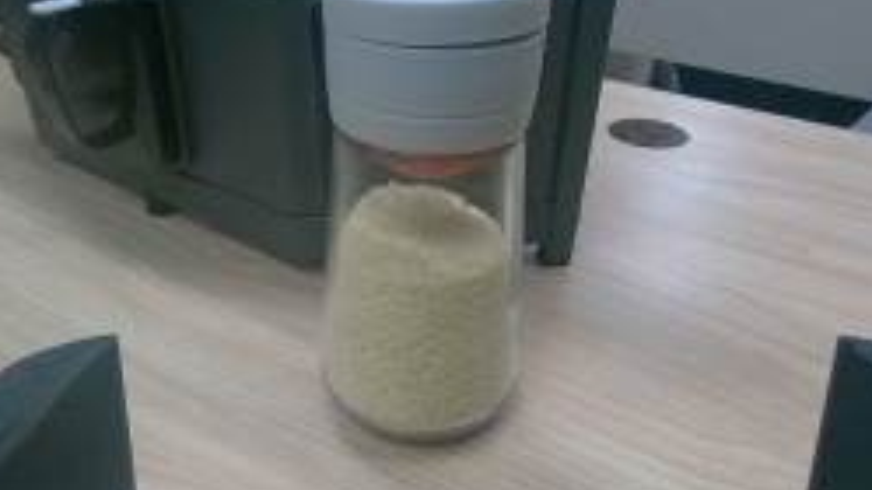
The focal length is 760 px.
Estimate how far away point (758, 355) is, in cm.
30.9
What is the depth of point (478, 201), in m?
0.221
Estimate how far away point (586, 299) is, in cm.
34.1
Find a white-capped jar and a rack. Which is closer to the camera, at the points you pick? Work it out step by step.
White-capped jar: at (425, 194), depth ≈ 21.6 cm
Rack: at (274, 54), depth ≈ 29.6 cm
Depths: 21.6 < 29.6
Closer to the camera: white-capped jar
